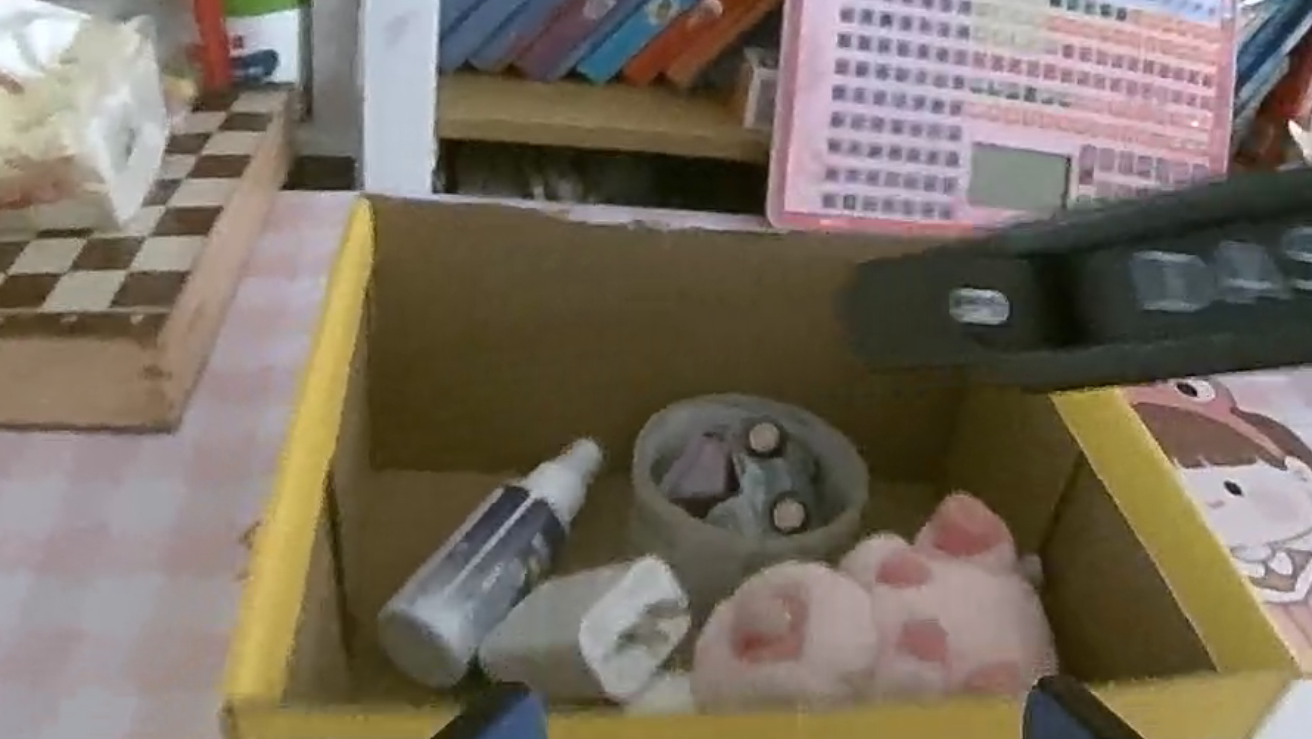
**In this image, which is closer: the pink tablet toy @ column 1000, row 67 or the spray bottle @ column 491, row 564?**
the spray bottle

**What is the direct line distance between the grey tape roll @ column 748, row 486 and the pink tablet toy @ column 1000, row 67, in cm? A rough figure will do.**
approximately 39 cm

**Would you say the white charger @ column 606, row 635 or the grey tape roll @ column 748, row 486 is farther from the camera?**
the grey tape roll

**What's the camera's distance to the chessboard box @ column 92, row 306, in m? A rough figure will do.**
approximately 0.38 m

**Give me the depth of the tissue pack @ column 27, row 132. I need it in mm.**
approximately 376 mm

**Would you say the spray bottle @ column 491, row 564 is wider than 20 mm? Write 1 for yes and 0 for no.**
1

